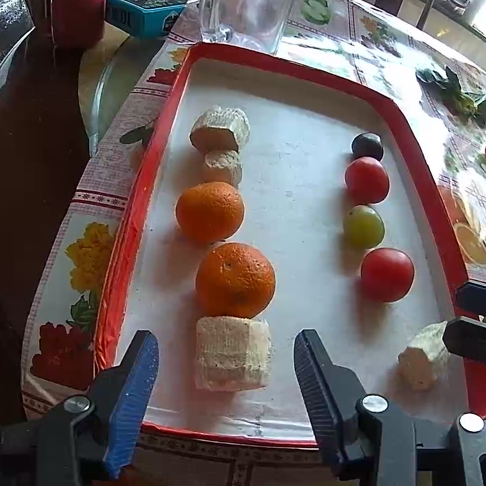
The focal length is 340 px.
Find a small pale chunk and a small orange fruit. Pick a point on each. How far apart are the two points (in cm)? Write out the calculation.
Small pale chunk: pixel (231, 346), depth ≈ 13.3 cm
Small orange fruit: pixel (234, 278), depth ≈ 14.5 cm
Offset across the image ≈ 2.6 cm
Depth offset = 14.5 − 13.3 = 1.2 cm
Distance = √(offset across the image² + depth offset²) = √(2.6² + 1.2²) = 2.9 cm
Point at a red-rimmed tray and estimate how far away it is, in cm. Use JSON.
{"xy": [305, 113], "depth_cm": 28.2}
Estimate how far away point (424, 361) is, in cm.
14.9
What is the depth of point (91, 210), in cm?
18.7
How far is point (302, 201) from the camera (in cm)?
22.1
